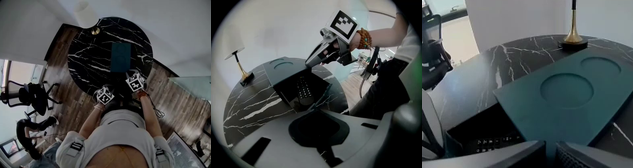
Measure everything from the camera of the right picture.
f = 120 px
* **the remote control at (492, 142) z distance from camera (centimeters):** 16.8
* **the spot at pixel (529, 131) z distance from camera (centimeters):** 12.8
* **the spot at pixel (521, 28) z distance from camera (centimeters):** 159.2
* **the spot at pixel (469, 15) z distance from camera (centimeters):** 142.2
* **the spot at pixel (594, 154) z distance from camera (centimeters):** 7.1
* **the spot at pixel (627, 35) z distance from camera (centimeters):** 41.3
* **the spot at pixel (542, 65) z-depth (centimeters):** 37.6
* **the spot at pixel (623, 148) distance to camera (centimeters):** 13.6
